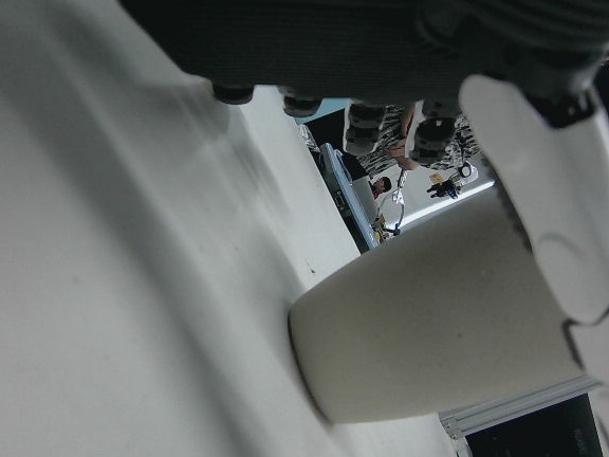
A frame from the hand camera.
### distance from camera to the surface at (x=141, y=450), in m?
roughly 0.085 meters

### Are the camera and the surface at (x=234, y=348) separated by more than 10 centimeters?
yes

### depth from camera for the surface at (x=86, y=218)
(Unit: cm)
roughly 9.6 centimeters

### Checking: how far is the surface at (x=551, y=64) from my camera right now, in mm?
roughly 68 millimeters

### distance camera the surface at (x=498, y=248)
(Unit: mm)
roughly 153 millimeters

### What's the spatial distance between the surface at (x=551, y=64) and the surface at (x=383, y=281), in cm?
roughly 11.3 centimeters

